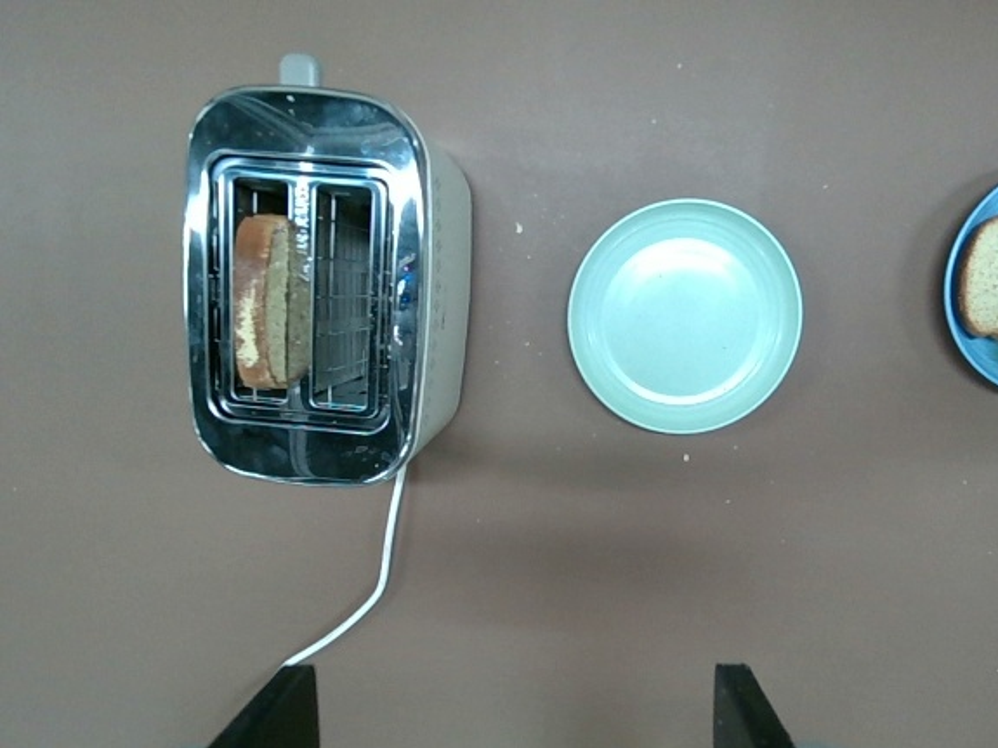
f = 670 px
Q: If the goal is to get the plate at (x=684, y=311) nearer the photo's vertical midline, should I tap its right or left side?
A: right
Q: Which side of the plate at (x=684, y=311) do I nudge, right or left, so it ends up farther from the middle of the image?
A: left
